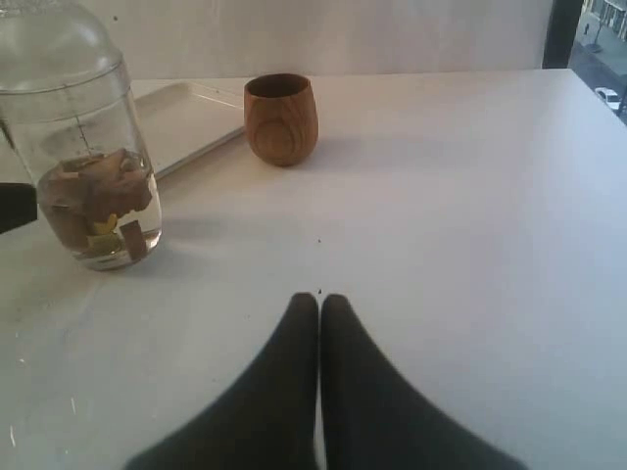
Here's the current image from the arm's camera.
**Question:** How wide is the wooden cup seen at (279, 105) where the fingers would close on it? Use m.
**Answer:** I'd estimate 0.068 m.

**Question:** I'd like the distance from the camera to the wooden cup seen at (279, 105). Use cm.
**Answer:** Roughly 43.4 cm.

